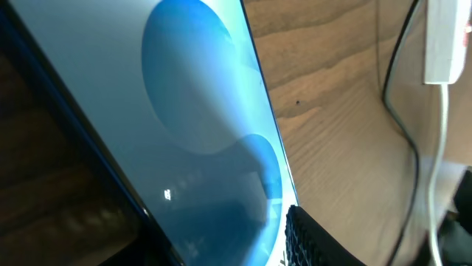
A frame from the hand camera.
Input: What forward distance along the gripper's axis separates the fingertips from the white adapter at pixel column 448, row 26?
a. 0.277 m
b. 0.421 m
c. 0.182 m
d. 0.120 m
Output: c. 0.182 m
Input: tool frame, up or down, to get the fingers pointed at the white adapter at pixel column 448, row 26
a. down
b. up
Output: b. up
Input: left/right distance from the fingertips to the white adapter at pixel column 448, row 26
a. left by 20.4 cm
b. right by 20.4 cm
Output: b. right by 20.4 cm
